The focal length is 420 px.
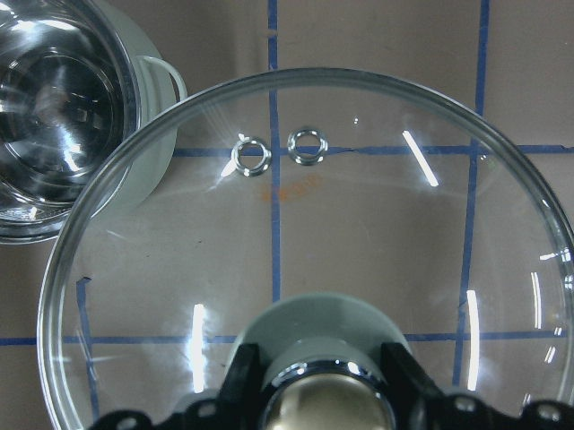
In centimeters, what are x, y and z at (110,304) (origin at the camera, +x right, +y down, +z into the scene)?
(-22.3, 11.2, 52.2)

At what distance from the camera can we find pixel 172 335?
0.53 m

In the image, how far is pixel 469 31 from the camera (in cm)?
46.5

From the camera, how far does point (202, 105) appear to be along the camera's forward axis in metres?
0.18

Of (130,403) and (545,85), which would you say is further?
(130,403)

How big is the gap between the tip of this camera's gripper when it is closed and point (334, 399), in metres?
0.04

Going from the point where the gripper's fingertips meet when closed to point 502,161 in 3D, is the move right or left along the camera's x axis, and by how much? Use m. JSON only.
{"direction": "right", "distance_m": 0.081}

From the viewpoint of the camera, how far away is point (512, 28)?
464 millimetres

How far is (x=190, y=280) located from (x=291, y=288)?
0.409 ft

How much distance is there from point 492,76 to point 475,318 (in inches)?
11.13

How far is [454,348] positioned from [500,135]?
0.42 m

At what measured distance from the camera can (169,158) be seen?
1.550ft

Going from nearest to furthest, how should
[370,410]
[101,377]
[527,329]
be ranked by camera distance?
[370,410], [527,329], [101,377]

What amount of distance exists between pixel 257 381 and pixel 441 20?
1.508 feet

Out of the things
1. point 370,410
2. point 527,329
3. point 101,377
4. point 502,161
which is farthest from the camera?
point 101,377

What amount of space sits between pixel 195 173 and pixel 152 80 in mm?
138

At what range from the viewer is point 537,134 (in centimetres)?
48.6

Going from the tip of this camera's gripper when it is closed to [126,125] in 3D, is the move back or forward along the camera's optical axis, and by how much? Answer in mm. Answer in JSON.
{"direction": "forward", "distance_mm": 202}

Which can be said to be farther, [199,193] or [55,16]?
[199,193]

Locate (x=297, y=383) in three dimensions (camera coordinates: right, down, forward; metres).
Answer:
(0.002, 0.049, 0.121)

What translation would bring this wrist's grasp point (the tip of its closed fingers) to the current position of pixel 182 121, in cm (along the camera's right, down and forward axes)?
(-5.8, -9.8, 2.1)

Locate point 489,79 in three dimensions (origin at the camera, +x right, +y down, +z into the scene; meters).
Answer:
(0.228, -0.155, 0.475)

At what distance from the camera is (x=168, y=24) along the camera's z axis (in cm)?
46.3

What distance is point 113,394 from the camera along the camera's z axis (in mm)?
539

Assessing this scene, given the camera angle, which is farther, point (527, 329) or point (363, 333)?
point (527, 329)

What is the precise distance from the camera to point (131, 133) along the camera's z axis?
0.36 m
